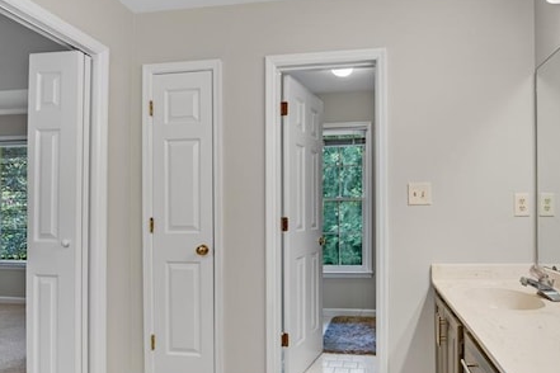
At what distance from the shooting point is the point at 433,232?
2358 millimetres

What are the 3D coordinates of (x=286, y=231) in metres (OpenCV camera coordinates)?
(0.05, 0.30, 2.68)

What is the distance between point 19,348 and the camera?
3.68 meters

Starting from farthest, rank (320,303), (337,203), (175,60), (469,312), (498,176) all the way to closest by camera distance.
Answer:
1. (337,203)
2. (320,303)
3. (175,60)
4. (498,176)
5. (469,312)

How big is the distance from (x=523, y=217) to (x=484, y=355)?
129cm

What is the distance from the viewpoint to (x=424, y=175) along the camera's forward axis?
2.38m

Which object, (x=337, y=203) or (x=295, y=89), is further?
(x=337, y=203)

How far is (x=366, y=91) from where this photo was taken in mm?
4367

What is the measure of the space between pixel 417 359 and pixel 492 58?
1825 millimetres

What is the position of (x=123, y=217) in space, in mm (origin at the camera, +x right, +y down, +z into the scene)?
(-995, 201, 2681)

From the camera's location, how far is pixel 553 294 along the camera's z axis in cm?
172

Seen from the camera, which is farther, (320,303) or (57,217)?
(320,303)

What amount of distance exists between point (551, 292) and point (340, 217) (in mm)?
2913

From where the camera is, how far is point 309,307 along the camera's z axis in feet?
10.1

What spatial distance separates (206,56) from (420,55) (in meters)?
1.35

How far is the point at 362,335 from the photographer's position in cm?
373

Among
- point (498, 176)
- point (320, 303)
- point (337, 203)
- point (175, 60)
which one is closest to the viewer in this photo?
point (498, 176)

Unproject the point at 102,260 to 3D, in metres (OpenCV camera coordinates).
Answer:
(-1.04, 0.44, 2.45)

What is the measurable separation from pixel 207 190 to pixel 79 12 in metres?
1.22

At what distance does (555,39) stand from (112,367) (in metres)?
3.11

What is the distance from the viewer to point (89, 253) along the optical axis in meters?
2.43

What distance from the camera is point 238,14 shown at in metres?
2.66
